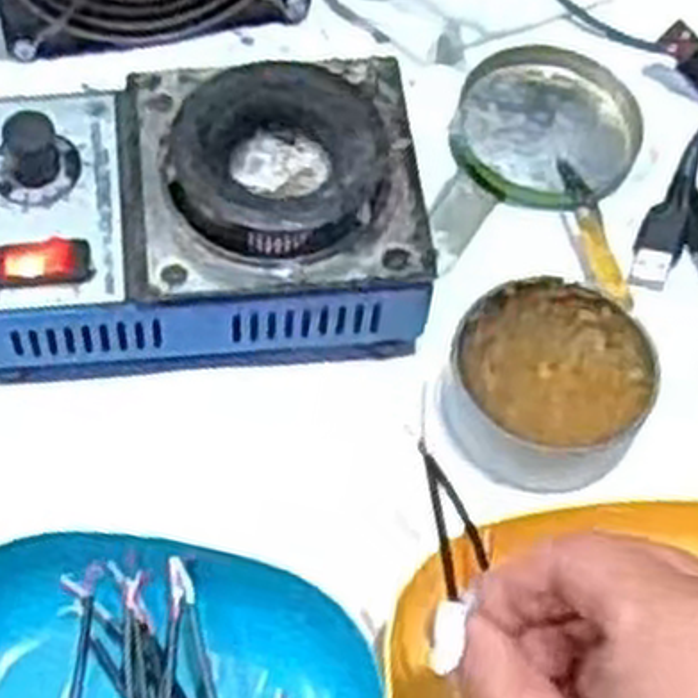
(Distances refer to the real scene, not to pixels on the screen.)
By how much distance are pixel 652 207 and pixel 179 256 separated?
17.6 centimetres

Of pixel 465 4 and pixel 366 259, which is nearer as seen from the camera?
pixel 366 259

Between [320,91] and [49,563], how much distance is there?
17.1cm

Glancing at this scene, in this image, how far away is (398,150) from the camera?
463 millimetres

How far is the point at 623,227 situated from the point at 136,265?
0.584ft

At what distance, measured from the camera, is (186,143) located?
0.444m

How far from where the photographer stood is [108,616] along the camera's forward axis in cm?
40.8

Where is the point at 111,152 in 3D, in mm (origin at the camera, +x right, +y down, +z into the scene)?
(-79, -65, 463)

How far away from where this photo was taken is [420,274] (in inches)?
17.47

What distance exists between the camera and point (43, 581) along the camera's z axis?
41.1 cm

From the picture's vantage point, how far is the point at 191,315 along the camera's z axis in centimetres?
44.2

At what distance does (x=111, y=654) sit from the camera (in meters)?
0.408

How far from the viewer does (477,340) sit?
1.499ft

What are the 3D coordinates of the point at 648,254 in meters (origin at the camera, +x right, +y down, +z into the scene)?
(0.102, -0.032, 0.500)

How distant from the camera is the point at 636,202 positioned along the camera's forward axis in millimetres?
517

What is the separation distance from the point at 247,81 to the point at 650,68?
17.6 cm

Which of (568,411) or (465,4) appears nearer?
(568,411)

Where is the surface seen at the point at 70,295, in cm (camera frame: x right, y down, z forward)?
(-8.7, -1.7, 43.2)

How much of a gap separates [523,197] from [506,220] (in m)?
0.011

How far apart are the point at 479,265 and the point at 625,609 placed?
206mm

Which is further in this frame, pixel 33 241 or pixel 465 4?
pixel 465 4
